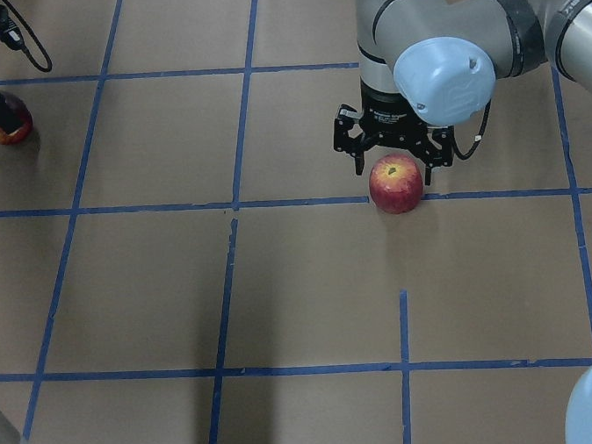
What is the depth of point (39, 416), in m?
0.786
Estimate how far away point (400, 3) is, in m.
0.539
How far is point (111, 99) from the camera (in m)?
0.986
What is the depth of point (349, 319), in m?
0.812
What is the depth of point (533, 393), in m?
0.767
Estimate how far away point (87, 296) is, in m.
0.849
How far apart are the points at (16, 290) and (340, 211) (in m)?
0.469
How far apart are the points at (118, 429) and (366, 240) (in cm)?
39.7
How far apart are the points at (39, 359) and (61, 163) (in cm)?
30.0
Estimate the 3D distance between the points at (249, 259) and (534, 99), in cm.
48.9
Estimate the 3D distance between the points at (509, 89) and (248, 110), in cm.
40.9
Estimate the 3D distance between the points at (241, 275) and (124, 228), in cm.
19.6
